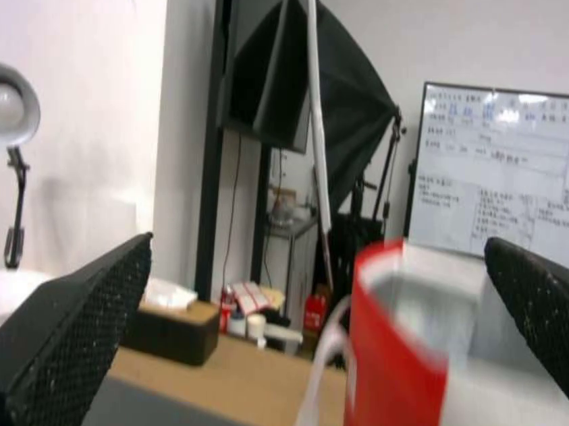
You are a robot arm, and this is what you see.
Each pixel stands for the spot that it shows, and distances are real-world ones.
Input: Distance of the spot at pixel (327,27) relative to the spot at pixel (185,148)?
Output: 68 centimeters
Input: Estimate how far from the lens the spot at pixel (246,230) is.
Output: 141 centimeters
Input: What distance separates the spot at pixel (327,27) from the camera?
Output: 128 centimeters
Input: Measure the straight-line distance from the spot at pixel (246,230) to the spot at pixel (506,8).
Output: 234 centimeters
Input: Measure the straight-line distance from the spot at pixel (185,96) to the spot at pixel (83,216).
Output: 40 centimeters
